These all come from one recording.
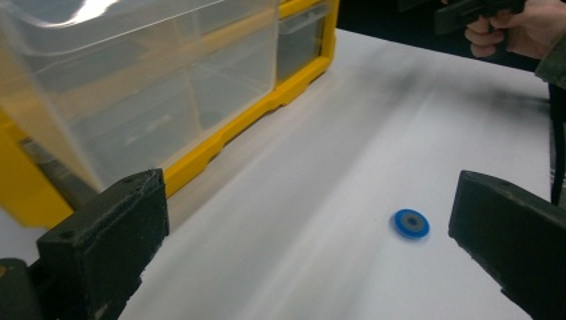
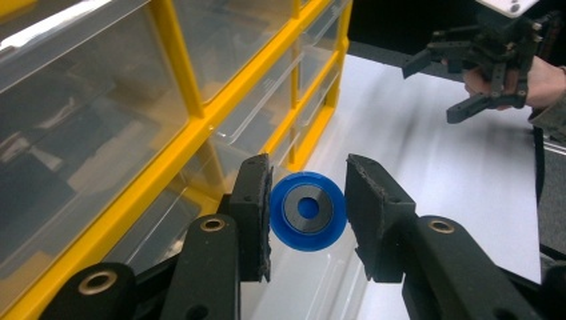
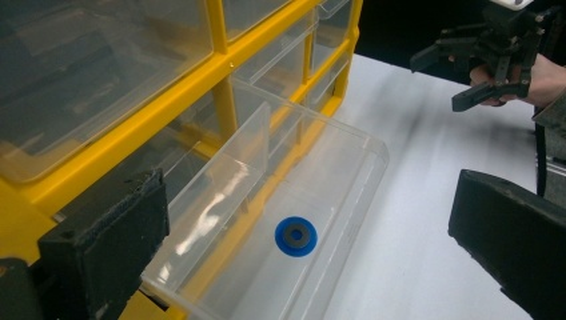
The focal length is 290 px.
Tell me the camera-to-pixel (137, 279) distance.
around 0.071 meters

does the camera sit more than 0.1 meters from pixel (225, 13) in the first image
yes

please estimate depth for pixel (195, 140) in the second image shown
around 0.159 meters

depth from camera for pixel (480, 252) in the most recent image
around 0.079 meters

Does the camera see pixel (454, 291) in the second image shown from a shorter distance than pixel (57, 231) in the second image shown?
yes

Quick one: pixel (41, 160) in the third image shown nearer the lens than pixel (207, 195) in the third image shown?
yes

